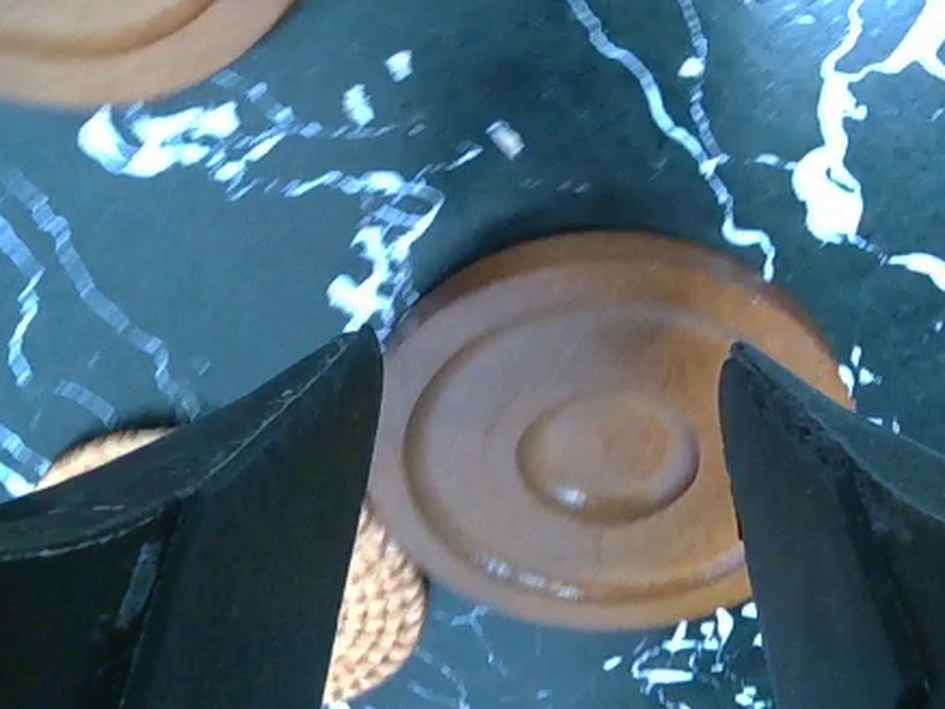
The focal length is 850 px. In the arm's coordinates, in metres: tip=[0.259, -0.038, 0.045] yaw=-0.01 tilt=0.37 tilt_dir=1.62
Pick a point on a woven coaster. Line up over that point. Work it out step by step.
Woven coaster: pixel (373, 640)
Going straight down, the gripper lands at: (549, 291)
Gap right in the picture ≈ -0.048 m
Gap up in the picture ≈ -0.116 m
Picture right, in the arm's axes = (cos(yaw), sin(yaw)) = (cos(-0.01), sin(-0.01)) = (1.000, -0.010)
Picture up, in the arm's axes = (-sin(yaw), cos(yaw)) = (0.010, 1.000)
Move = gap right × picture right + gap up × picture up = -0.048 × (1.000, -0.010) + (-0.116) × (0.010, 1.000) = (-0.049, -0.116) m
New position = tip + move = (0.259, -0.038) + (-0.049, -0.116) = (0.210, -0.154) m
Length of the move = √((-0.049)² + (-0.116)²) = 0.126 m
Lined up already (within 0.02 m)? 0.126 ≥ 0.02, so no
